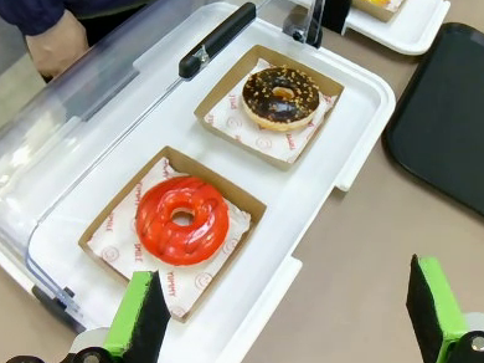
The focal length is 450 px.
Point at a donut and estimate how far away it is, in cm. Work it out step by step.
Pixel: (179, 244)
Opposite edges: (141, 242), (223, 200)
Apparent span = sqrt((223 - 141)^2 + (242 - 200)^2) = 92 px
Actual span ≈ 8.9 cm
Depth = focal length * actual span / apparent span = 450 * 8.9 / 92 = 43.5 cm
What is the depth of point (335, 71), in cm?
58.5
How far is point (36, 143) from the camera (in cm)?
29.7
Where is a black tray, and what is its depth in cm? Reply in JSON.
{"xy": [479, 123], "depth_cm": 58.5}
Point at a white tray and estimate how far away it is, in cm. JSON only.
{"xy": [204, 349], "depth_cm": 38.1}
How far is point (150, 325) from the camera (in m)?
0.12
